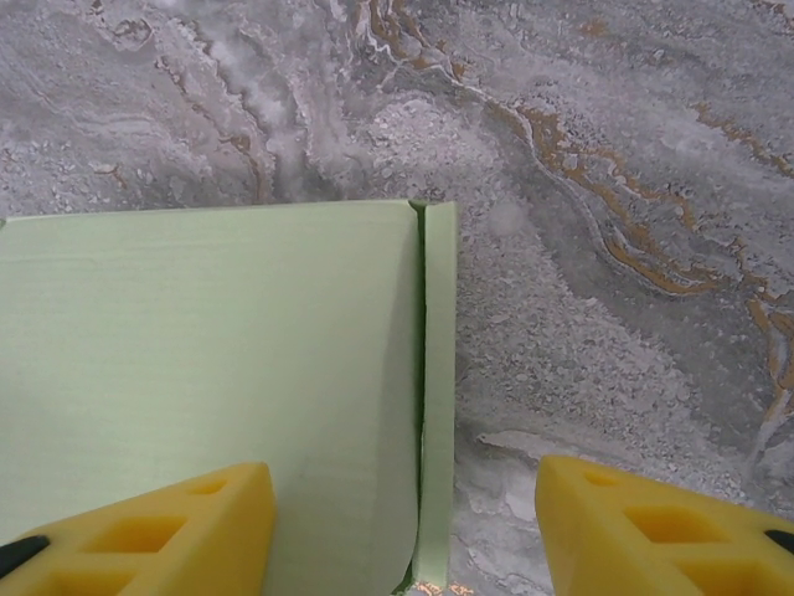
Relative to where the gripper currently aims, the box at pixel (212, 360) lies 1.9 in to the left and 0.2 in up.
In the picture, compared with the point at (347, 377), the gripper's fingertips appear lower.
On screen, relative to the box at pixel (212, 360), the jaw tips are lower.
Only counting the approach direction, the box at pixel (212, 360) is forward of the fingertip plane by 1.4 in.
